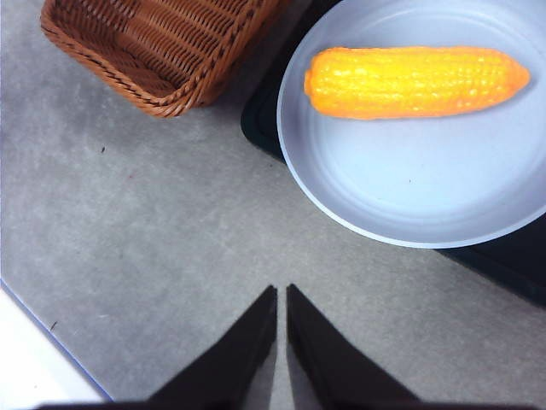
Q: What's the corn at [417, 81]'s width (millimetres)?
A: 45 millimetres.
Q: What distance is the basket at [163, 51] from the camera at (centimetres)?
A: 35.5 centimetres.
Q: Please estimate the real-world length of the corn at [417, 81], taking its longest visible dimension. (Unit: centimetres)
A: 14.5 centimetres.
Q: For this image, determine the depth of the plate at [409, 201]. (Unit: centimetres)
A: 26.7 centimetres.
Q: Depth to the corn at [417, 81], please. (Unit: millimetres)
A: 249 millimetres.
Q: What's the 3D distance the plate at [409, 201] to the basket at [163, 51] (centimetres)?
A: 25.6 centimetres.
